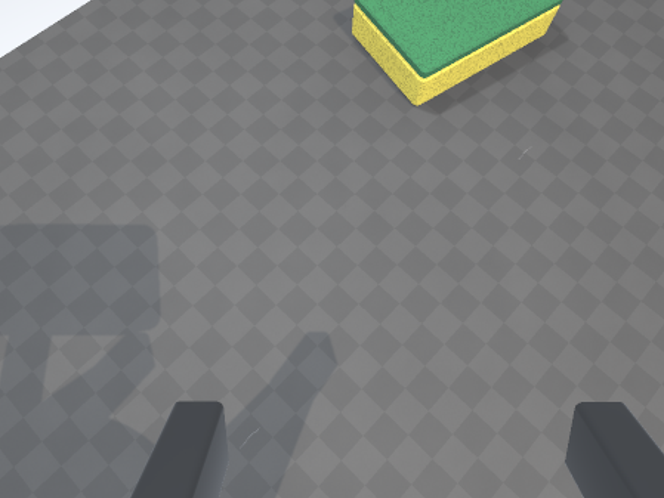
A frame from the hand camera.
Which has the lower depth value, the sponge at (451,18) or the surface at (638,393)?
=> the surface at (638,393)
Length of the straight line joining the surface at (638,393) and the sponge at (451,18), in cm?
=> 20.3 centimeters
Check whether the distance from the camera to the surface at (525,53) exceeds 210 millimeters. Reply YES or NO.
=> YES
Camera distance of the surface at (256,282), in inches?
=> 9.7 inches
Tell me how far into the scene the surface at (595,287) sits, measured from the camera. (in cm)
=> 25.0 centimeters
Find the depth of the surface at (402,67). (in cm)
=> 27.2 centimeters
